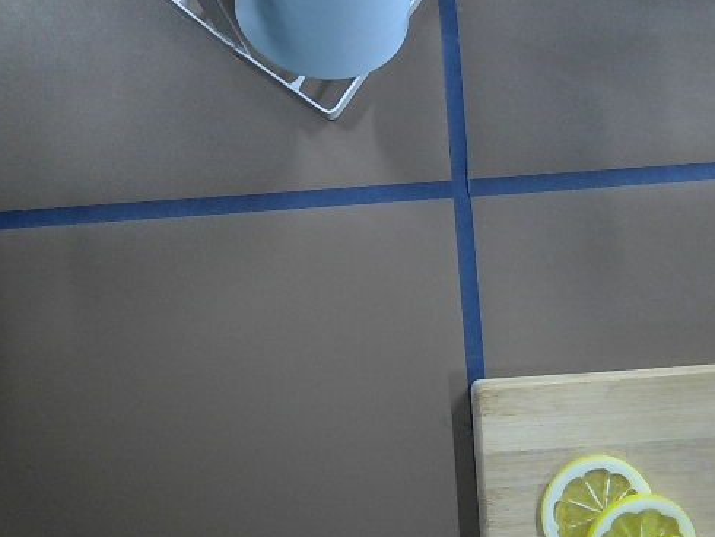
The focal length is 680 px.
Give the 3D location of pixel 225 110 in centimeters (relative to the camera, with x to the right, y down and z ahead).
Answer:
(-7.3, -8.8, 37.8)

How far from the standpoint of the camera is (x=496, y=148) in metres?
0.373

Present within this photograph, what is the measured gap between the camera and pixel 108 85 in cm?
38.0

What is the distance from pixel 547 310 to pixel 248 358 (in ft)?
0.543

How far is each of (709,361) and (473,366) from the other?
5.15 inches

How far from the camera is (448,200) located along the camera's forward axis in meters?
0.373

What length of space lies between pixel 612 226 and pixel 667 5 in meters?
0.131

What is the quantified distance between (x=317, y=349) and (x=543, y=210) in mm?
146

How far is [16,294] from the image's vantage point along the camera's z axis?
376mm

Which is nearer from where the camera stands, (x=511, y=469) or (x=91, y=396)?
(x=511, y=469)

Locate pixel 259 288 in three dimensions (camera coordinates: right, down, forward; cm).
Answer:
(-5.4, 1.1, 37.4)

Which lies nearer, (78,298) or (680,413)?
(680,413)

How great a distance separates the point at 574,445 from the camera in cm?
35.0

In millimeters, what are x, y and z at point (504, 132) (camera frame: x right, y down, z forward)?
(82, -76, 373)

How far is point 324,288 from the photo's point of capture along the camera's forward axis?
0.373 m

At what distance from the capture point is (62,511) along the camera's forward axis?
1.218 ft

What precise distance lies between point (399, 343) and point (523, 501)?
10.4 centimetres

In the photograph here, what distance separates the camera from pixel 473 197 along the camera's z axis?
0.372 metres

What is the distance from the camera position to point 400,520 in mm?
367

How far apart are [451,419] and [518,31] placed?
0.720ft
